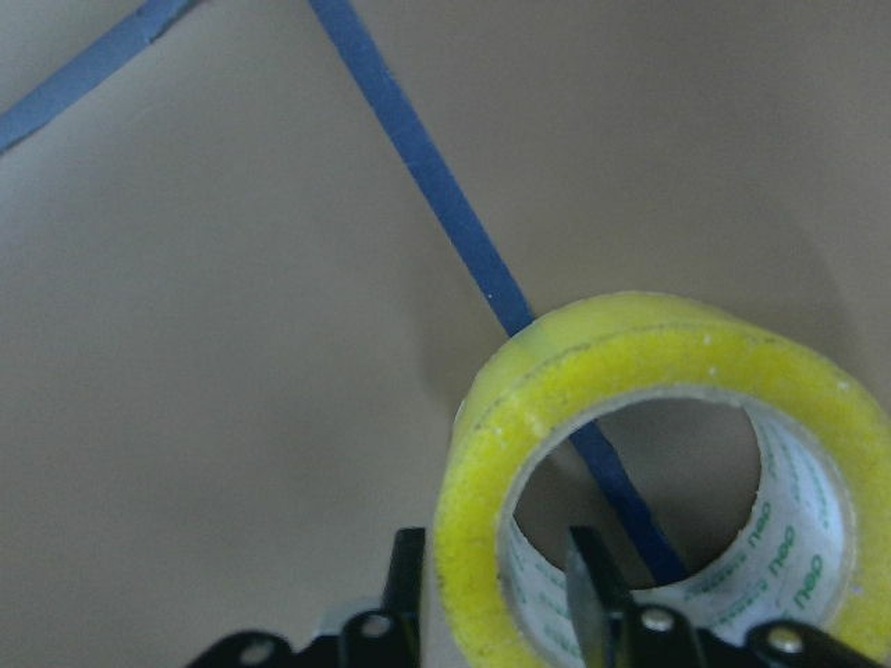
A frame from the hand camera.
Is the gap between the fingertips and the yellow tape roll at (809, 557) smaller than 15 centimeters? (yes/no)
yes
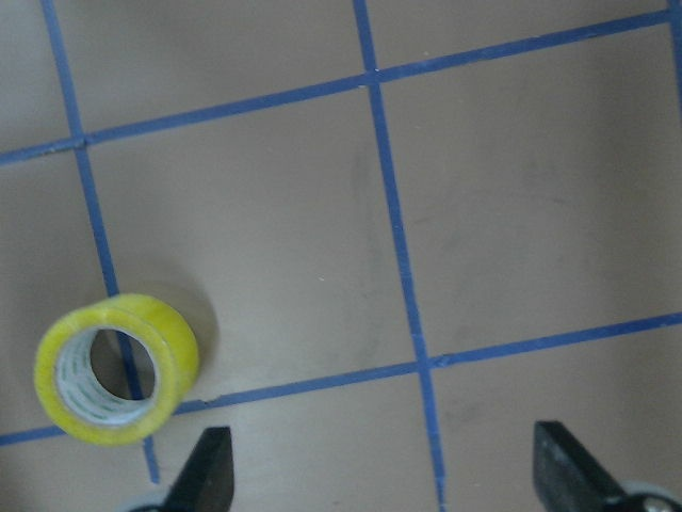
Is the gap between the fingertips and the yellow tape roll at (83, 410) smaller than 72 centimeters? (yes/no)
yes
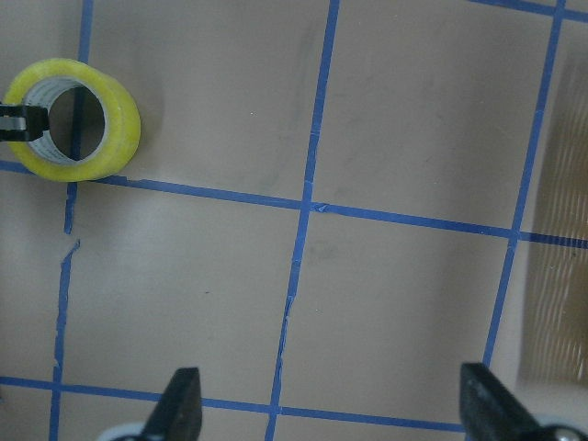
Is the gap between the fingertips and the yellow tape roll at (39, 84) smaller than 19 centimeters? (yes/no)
no
